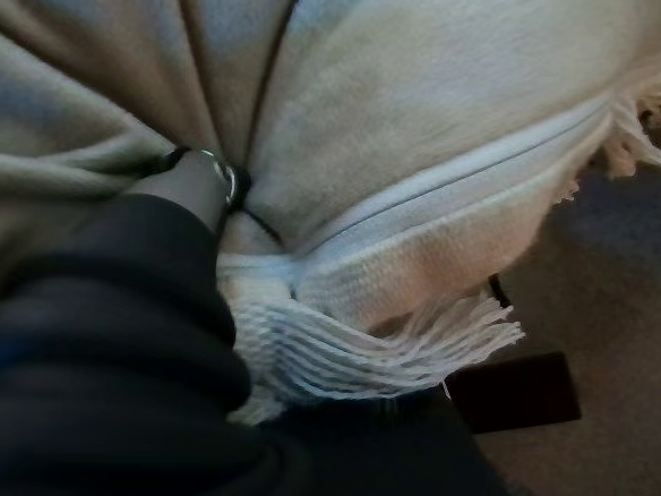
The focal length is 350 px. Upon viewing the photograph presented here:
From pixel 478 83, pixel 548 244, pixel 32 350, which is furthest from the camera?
pixel 548 244

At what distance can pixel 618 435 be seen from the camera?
0.365 m

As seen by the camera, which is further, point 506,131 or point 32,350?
point 506,131

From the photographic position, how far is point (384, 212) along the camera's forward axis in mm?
84

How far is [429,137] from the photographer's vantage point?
0.268ft

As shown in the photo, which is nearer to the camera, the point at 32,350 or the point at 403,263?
the point at 32,350

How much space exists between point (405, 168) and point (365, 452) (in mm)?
62

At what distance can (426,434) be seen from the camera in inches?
3.25

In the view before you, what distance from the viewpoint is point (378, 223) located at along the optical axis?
8.5 centimetres

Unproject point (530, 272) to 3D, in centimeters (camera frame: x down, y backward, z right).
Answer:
(2.3, -36.4, 19.0)

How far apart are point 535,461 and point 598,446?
0.059 metres

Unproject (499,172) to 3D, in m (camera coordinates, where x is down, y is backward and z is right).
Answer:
(-0.018, -0.085, 0.038)

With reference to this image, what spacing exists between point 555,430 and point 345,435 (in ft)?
1.303

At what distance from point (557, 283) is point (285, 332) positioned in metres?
0.349

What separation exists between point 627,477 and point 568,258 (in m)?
0.216

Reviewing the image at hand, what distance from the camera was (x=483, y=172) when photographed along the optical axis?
0.084 metres

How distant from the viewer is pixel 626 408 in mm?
357

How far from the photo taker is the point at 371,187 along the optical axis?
0.278 feet

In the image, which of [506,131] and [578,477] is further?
[578,477]

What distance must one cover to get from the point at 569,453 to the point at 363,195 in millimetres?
431

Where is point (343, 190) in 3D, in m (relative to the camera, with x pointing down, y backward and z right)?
(-0.014, -0.086, 0.003)

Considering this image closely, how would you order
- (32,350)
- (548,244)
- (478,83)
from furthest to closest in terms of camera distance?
(548,244) > (478,83) > (32,350)

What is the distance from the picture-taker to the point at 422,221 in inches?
3.30
